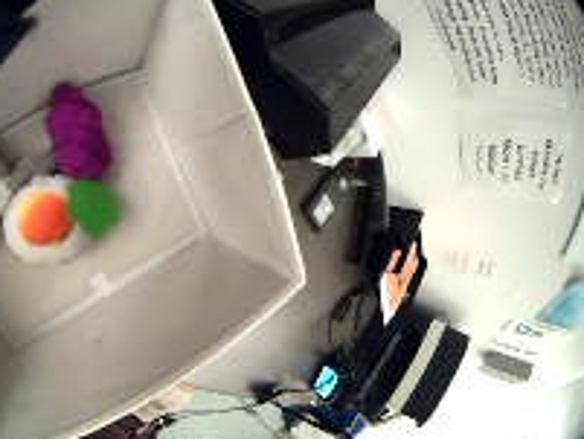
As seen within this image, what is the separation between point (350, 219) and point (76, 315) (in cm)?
61.7

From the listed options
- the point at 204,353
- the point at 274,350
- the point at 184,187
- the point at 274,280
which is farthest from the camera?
the point at 274,350

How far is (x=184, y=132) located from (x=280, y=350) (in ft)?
1.68

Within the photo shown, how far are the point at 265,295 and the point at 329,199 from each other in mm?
382

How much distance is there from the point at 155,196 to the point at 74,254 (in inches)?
5.31

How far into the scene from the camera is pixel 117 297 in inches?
7.57

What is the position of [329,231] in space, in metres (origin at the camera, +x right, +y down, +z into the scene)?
(0.095, 0.029, 0.556)

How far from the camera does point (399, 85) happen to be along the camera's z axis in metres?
0.43

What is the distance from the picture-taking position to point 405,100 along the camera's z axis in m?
0.45

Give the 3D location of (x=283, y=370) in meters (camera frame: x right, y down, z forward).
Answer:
(-0.008, 0.395, 0.508)

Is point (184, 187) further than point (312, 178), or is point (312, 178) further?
point (312, 178)

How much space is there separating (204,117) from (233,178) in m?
0.06

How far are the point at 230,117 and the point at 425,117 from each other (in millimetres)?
501

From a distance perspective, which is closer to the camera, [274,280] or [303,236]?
[274,280]

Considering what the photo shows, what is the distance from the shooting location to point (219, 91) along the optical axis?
0.437 feet

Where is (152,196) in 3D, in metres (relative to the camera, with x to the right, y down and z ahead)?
(-0.183, -0.031, 0.252)

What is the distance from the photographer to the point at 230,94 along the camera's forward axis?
0.419 ft

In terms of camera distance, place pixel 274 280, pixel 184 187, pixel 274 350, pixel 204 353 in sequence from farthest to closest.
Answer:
pixel 274 350, pixel 184 187, pixel 274 280, pixel 204 353

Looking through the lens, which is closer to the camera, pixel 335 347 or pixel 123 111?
pixel 123 111

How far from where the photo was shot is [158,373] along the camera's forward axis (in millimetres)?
104

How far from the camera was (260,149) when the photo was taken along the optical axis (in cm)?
13.7

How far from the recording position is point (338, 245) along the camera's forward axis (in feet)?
1.92

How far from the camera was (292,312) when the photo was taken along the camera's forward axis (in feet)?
1.63
